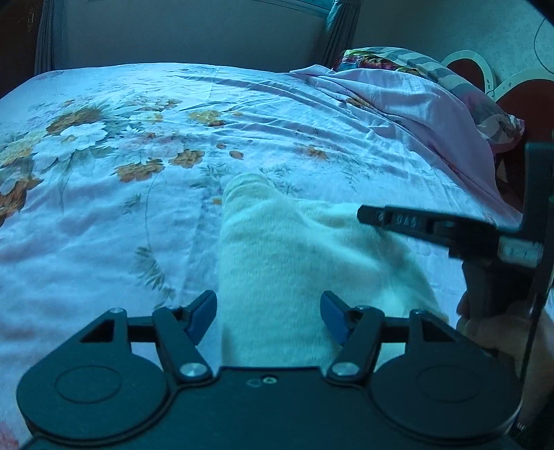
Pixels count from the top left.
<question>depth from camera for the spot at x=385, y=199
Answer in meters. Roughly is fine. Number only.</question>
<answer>0.35</answer>
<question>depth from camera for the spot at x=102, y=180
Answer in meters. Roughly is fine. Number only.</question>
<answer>0.25</answer>
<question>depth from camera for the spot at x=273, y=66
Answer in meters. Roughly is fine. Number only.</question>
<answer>1.44</answer>
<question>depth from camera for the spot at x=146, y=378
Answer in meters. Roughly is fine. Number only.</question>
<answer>0.05</answer>
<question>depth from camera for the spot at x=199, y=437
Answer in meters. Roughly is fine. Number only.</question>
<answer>0.04</answer>
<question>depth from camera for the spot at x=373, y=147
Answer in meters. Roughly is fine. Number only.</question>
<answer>0.49</answer>
